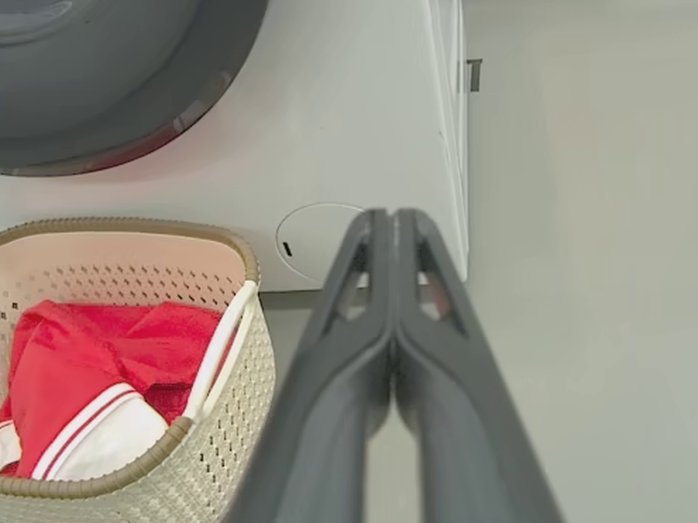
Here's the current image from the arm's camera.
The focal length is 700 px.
how far away is the point at (697, 61) from the camera in this shot
(A) 33.6 in
(B) 15.7 in
Answer:
A
I want to know how far the point at (244, 388) is from the camera.
(A) 10.0 in
(B) 5.0 in
(C) 19.9 in
Answer:
C
How far into the scene is the point at (11, 81), counting from the camera?
(A) 19.0 in
(B) 13.0 in
(C) 27.6 in
Answer:
A
In this picture, how far from the camera is the point at (291, 212)?
(A) 11.6 in
(B) 22.7 in
Answer:
B
Measure the point at (244, 388) to the point at (11, 81), straight line.
(A) 22.1 in
(B) 10.7 in
Answer:
B
The point at (454, 217) or the point at (10, 494), farther from camera?
(A) the point at (10, 494)
(B) the point at (454, 217)
Answer:
B
